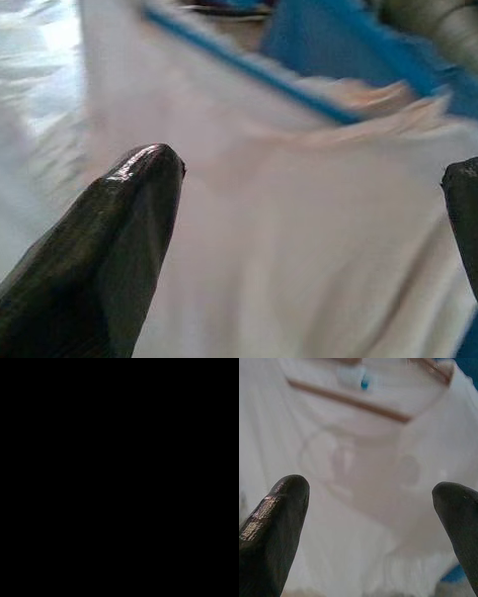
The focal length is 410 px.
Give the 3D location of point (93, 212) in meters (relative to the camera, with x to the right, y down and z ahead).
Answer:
(-0.024, 0.006, 0.071)

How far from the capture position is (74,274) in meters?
0.06

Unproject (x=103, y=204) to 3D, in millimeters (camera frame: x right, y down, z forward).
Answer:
(-23, 4, 73)

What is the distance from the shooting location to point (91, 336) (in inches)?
2.63

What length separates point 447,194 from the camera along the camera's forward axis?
10.2cm

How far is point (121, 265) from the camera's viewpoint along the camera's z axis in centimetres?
7.1

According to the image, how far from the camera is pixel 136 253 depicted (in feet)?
0.25

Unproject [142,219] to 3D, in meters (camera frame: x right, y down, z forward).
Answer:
(-0.018, 0.007, 0.080)

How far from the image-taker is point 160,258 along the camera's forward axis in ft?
0.31

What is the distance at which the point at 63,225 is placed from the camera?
0.228 ft

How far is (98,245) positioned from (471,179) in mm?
75

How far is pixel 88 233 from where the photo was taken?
6.7 centimetres

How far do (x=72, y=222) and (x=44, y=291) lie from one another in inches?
0.48

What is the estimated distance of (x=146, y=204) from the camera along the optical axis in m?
0.08
